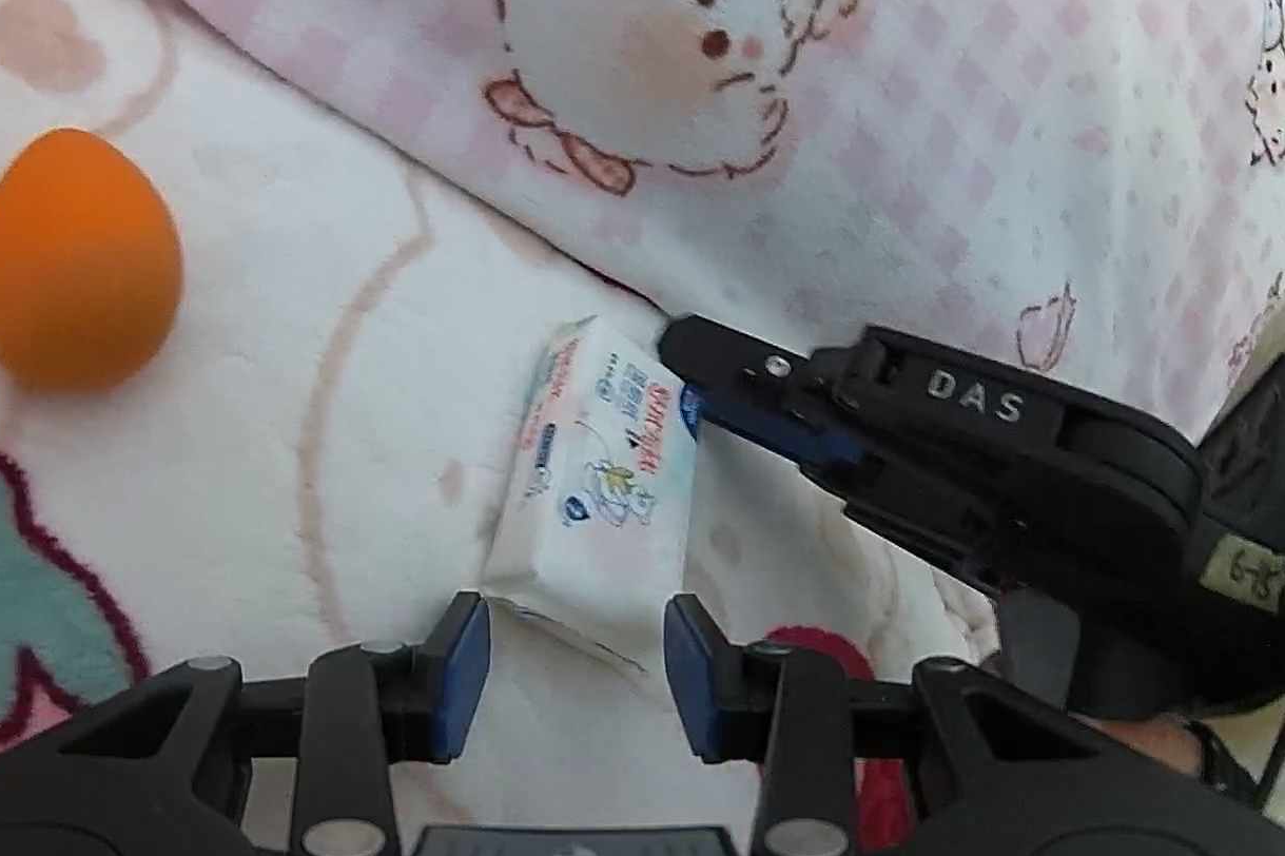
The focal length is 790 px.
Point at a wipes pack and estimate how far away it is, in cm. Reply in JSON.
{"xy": [588, 551], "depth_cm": 17.1}
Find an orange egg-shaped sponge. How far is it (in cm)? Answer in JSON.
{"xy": [78, 247], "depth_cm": 10.7}
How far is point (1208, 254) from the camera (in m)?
0.30
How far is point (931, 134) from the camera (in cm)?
23.8
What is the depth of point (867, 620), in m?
0.26
